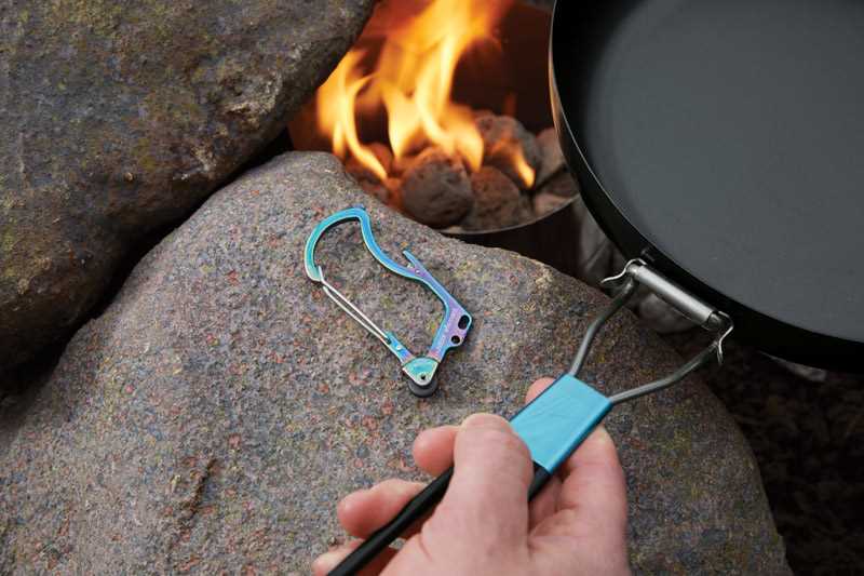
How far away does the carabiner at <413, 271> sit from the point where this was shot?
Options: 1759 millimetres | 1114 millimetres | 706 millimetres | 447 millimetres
447 millimetres
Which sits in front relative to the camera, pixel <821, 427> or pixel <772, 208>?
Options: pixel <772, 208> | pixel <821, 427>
pixel <772, 208>
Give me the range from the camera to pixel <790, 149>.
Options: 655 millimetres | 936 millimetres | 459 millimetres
459 millimetres
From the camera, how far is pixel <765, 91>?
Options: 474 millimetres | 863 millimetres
474 millimetres
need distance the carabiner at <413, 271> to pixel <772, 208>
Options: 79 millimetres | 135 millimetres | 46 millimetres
135 millimetres
